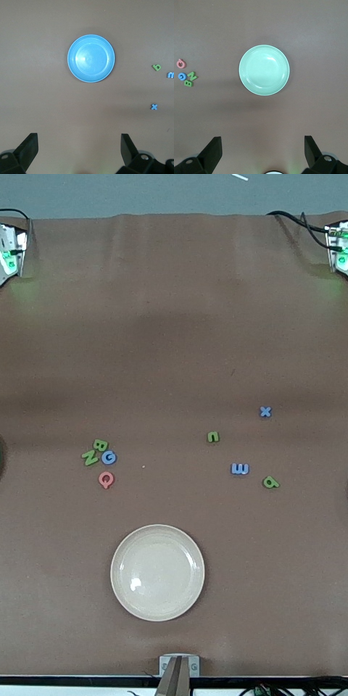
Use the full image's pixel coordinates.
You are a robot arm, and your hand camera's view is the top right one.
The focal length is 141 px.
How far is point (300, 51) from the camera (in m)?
0.552
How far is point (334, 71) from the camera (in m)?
0.562
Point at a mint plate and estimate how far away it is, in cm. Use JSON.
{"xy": [264, 70], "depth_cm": 57.1}
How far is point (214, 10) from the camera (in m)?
0.533
